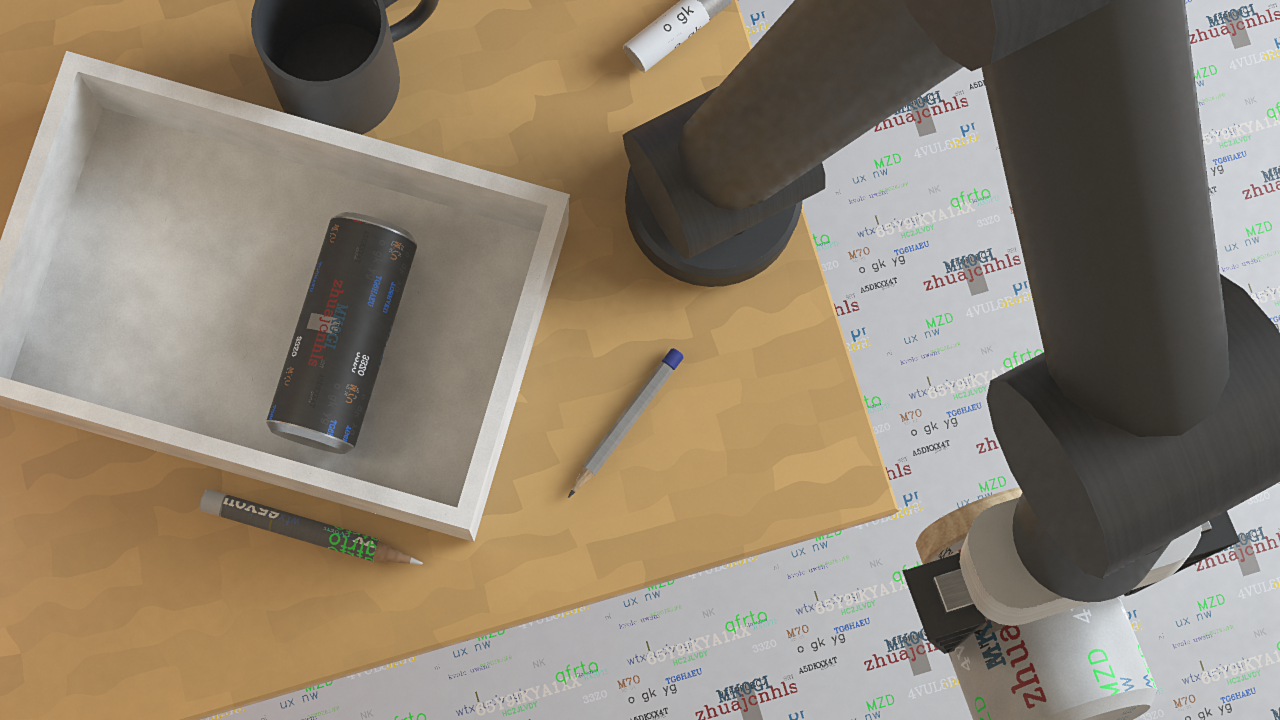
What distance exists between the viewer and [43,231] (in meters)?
1.241

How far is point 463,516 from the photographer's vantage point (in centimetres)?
118.3

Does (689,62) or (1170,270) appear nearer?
(1170,270)

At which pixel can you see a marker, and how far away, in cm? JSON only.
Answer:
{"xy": [300, 528], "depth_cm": 124.0}

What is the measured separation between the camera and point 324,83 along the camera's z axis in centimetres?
118.9

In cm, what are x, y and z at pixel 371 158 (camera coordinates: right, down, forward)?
(-15.4, -11.6, 122.4)

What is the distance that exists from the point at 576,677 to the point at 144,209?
0.984 metres

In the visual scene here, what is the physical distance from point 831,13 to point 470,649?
146.8 centimetres

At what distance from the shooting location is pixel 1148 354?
0.696m

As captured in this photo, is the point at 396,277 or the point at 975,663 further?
the point at 396,277

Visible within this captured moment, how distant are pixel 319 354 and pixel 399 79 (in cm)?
19.1

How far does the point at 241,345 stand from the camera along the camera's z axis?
49.91 inches

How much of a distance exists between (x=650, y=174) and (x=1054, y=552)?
411 millimetres

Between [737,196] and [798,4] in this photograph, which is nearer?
[798,4]

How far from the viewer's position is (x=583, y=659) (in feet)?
7.041

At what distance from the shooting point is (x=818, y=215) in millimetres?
2236

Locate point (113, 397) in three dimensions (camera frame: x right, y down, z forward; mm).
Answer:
(-311, 22, 1259)

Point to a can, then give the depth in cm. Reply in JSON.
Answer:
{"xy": [342, 333], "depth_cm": 121.8}

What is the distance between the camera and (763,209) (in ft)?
3.888
